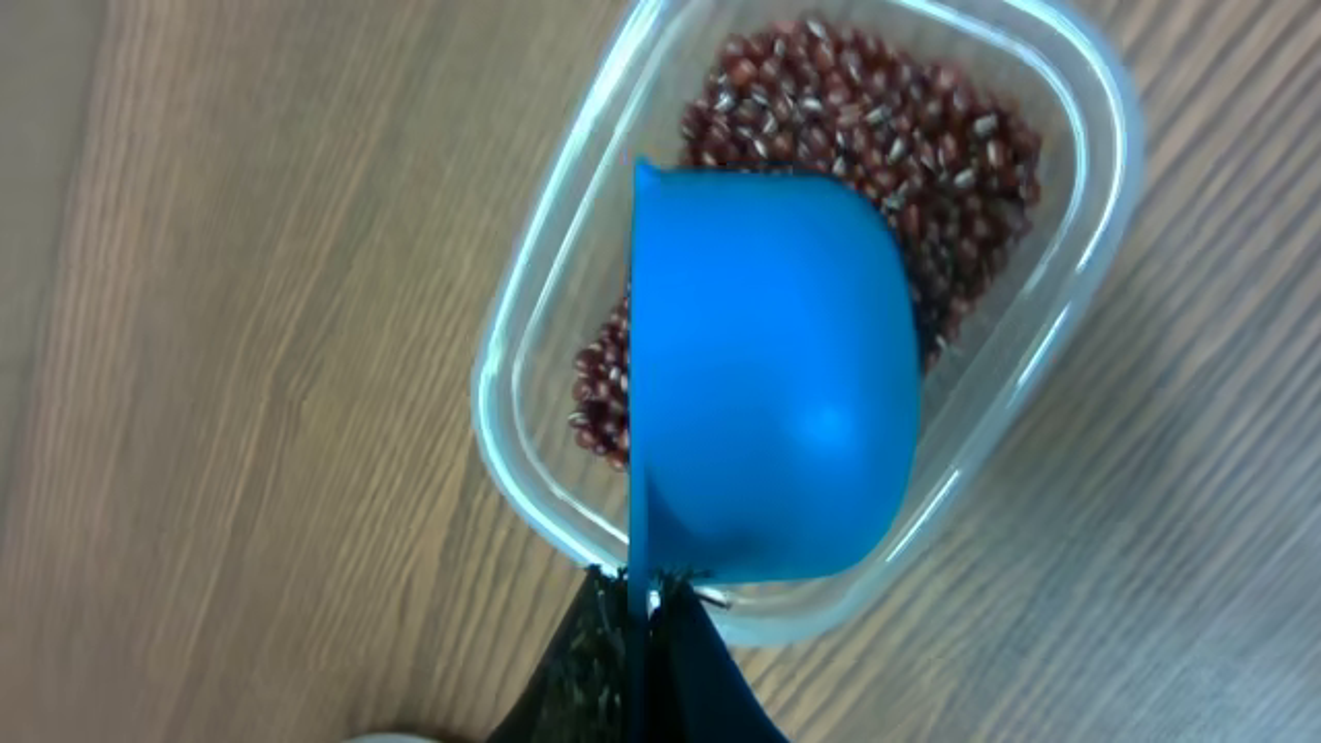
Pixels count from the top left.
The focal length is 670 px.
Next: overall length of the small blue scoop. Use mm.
68 millimetres

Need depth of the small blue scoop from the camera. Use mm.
97 millimetres

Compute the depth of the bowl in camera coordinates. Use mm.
136 millimetres

